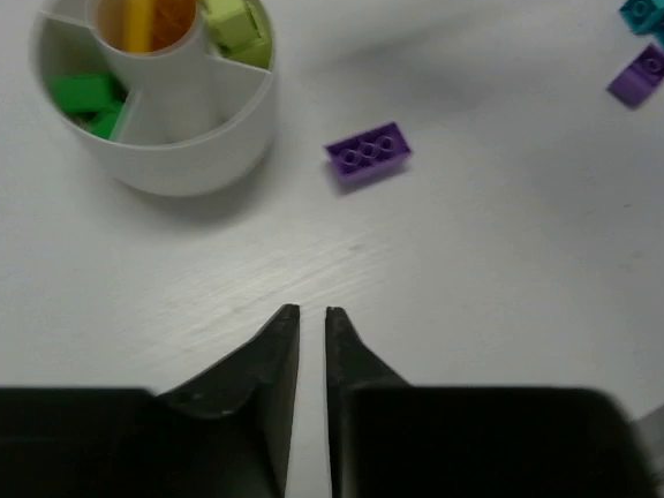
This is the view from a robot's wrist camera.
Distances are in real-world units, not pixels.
The point at [367, 31] lies at a distance from the point at [244, 185] of about 18.9 centimeters.
The point at [432, 40] lies at a distance from the point at [300, 455] of about 37.3 centimeters.
The point at [525, 100] lies at a distance from the point at [453, 69] of about 7.1 centimeters.
The image puts the point at [244, 185] at a depth of 36.2 centimeters.
